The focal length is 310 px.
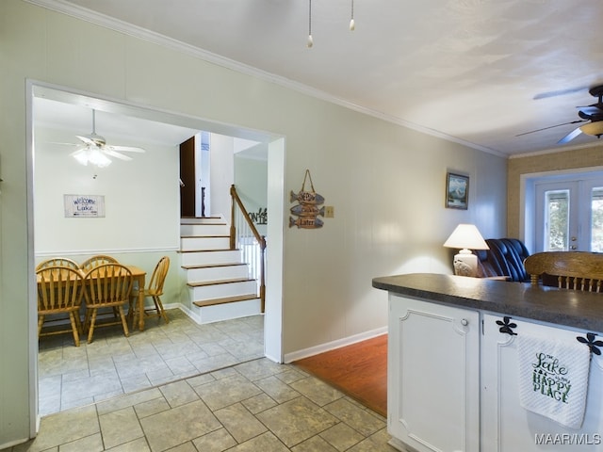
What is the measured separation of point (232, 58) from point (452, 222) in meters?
3.69

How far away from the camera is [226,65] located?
2.48 metres

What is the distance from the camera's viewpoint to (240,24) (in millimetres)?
2018

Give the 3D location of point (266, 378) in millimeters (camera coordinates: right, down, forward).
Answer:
(-287, 1235, 2551)

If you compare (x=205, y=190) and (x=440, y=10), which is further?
(x=205, y=190)

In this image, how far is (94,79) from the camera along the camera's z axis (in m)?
1.97

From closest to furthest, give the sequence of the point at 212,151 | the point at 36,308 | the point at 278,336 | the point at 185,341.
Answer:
1. the point at 36,308
2. the point at 278,336
3. the point at 185,341
4. the point at 212,151

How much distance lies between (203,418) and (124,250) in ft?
10.4

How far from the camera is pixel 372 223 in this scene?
11.6 ft

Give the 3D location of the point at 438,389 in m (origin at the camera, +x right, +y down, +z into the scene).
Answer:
(0.67, 0.79, 1.53)

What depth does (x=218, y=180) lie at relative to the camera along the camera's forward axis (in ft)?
21.0

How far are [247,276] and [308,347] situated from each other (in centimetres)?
203

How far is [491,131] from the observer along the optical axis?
14.0 ft

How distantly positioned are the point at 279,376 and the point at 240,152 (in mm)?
4286

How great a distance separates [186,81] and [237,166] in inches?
154

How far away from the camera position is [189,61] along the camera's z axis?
7.62 ft

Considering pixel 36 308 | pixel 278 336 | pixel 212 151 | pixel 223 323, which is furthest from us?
pixel 212 151

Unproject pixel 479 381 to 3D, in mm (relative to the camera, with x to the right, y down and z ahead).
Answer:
(787, 691, 1393)

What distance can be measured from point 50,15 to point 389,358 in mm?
2777

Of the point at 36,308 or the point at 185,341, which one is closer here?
the point at 36,308

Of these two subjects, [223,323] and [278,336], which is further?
[223,323]

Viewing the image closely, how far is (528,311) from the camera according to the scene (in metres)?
1.21

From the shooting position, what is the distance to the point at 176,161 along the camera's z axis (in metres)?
4.85
